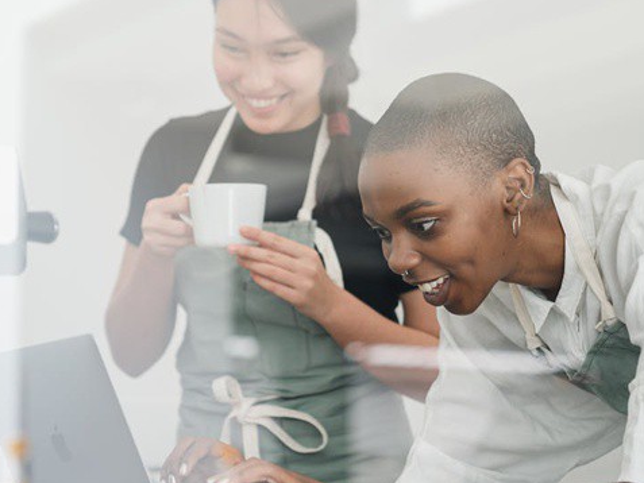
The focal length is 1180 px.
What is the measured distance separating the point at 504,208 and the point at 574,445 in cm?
33

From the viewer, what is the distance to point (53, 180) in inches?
57.2

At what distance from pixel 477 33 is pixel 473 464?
0.60 metres

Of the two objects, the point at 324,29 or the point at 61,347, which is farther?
the point at 324,29

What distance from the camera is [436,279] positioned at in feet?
4.88

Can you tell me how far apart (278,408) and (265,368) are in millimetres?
53

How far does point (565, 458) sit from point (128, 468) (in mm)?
621

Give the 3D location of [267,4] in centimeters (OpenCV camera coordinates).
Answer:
(-7, -32, 158)

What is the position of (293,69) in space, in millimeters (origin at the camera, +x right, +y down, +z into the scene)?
(-38, -229, 1570)

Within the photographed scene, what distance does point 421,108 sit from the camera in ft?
4.99

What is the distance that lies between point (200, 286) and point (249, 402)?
16cm

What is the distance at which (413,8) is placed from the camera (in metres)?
1.64

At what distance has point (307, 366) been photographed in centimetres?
153

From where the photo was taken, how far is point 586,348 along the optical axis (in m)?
1.49

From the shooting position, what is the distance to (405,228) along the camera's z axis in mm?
1476

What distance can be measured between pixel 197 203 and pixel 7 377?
349 millimetres

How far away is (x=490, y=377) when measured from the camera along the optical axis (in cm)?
155

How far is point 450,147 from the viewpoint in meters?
1.44

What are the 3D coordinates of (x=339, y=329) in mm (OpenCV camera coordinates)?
(23, 114, 1529)
